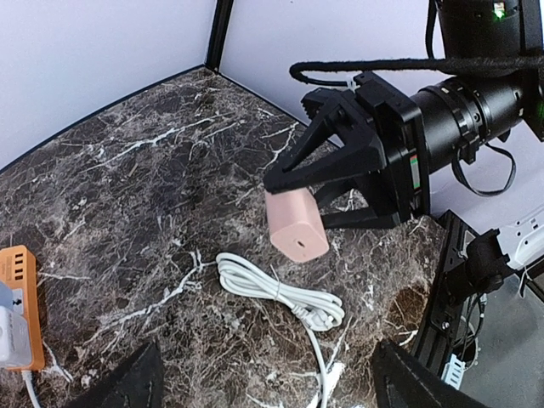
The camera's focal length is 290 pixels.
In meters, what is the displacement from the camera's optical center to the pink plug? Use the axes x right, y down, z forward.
(0.018, 0.012, 0.170)
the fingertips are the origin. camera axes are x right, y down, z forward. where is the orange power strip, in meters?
(-0.317, 0.018, 0.183)
